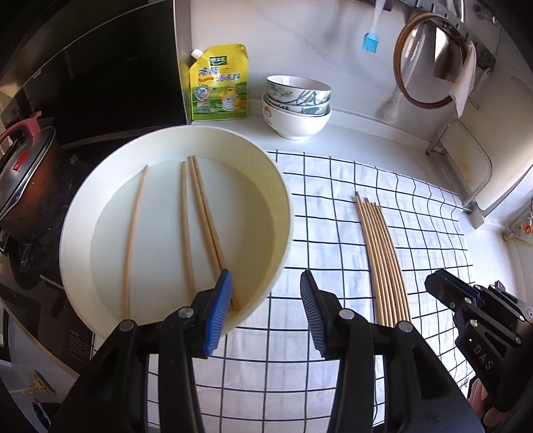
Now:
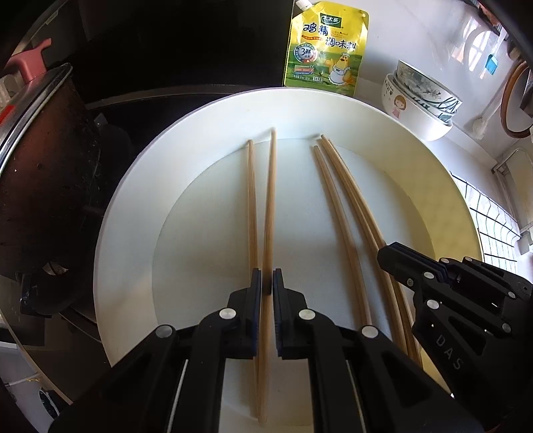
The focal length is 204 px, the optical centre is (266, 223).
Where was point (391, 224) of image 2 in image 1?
[226, 202]
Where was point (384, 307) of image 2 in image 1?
[206, 255]
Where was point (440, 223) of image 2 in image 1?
[271, 194]
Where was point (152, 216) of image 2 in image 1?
[93, 208]
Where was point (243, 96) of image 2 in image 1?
[134, 141]
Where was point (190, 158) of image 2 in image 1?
[112, 178]
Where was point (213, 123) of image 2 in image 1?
[122, 158]
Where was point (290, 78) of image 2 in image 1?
[196, 113]
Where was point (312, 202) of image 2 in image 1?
[171, 194]
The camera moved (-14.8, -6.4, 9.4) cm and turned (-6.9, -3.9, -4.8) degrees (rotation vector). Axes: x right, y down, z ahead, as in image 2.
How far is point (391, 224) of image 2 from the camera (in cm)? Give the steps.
In image 1: (226, 202)
Lens distortion: too large to triangulate
Estimated depth: about 16.6 cm
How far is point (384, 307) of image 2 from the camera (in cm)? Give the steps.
In image 1: (206, 255)
Lens distortion: too large to triangulate
Estimated depth: about 13.3 cm
